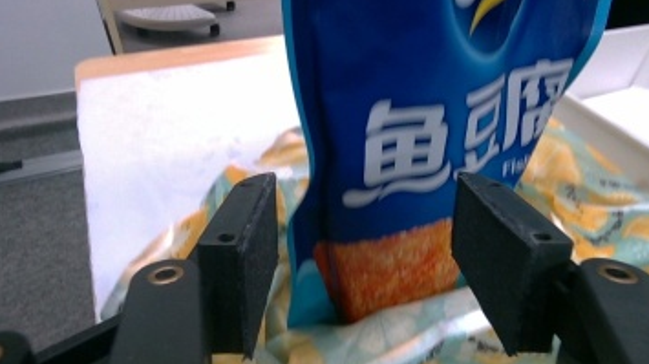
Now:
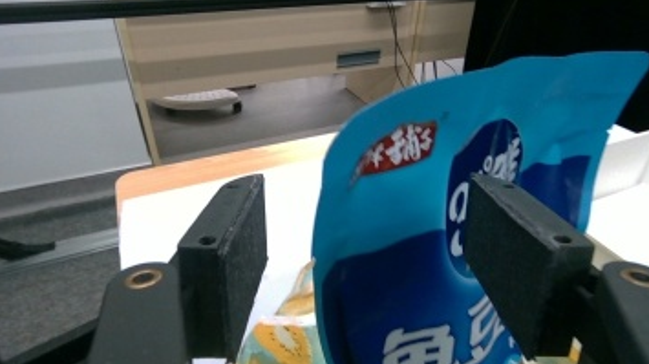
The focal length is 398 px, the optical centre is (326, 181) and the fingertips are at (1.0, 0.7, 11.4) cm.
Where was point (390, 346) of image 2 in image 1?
[374, 124]
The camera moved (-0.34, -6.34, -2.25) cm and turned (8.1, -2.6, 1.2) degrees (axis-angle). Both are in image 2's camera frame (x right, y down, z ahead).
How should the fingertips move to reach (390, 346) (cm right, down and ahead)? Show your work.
Same point in image 1: (374, 124)
Lens distortion: small
With the camera's turn undone = (374, 124) rotated by (-8.1, 2.6, -1.2) degrees = (391, 179)
Disparity in y = 179 - 346 = -167 px
Pixels from centre = 179 - 181 = -2 px
Depth = (focal length * move down - pixels from centre * move ahead) / disparity = (398 * (-6.34) - (-2) * (-2.25)) / (-167) = (-2523.32 - 4.5) / (-167) = -2527.82 / (-167) = 15.1 cm
Right of the camera = (x - centre x) * depth / focal length = (390 - 326) * 15.1 / 398 = 2.4 cm
Down from the camera = (y - centre y) * depth / focal length = (346 - 181) * 15.1 / 398 = 6.3 cm
From the fingertips = (right, down, depth) - fingertips = (2.4, 6.3, 15.1) - (1.0, 0.7, 11.4) = (1.4, 5.6, 3.7) cm
Between the fingers? no
